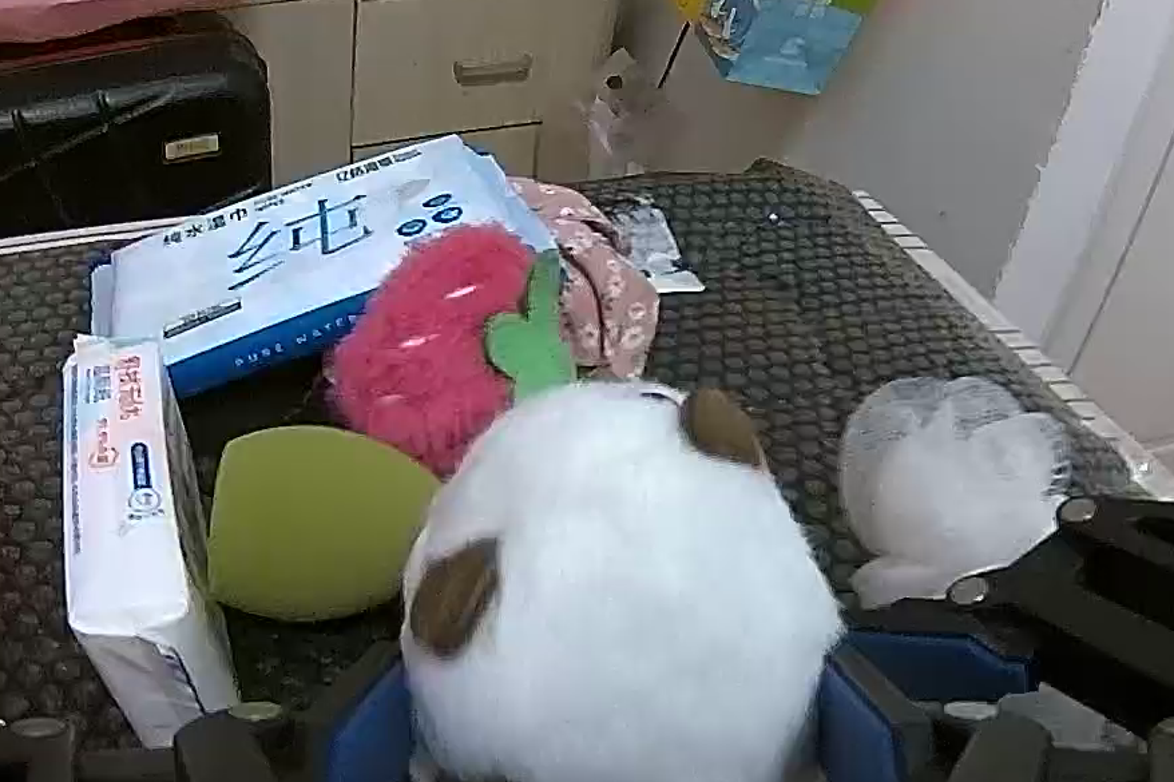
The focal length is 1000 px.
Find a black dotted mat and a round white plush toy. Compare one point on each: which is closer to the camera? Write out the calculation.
Black dotted mat: pixel (806, 277), depth ≈ 34.9 cm
Round white plush toy: pixel (619, 638), depth ≈ 13.2 cm
Comparison: 13.2 < 34.9
Answer: round white plush toy
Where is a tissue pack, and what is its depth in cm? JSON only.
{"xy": [131, 531], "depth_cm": 16.2}
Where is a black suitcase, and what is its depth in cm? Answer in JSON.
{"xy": [98, 130], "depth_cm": 71.8}
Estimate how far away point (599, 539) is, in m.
0.14
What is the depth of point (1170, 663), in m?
0.13
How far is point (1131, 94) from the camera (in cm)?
67.8
